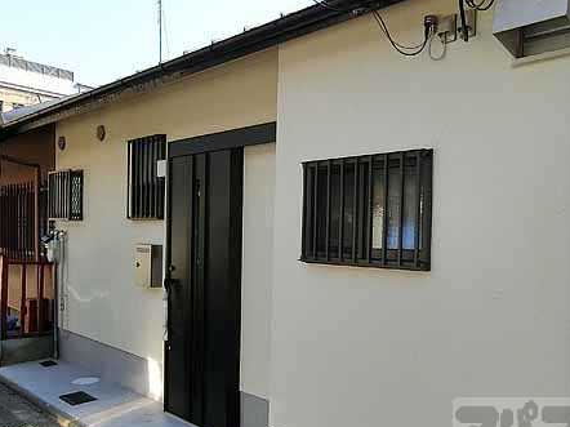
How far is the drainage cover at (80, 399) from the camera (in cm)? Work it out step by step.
Endpoints: (59, 397), (96, 398)
True size ≈ 33.5 cm
Apparent size = √((96 − 59)² + (398 − 397)²) = 37 px
Focal length ≈ 570 px
Depth = focal length × true size / apparent size = 570 × 33.5 / 37 = 516.1 cm
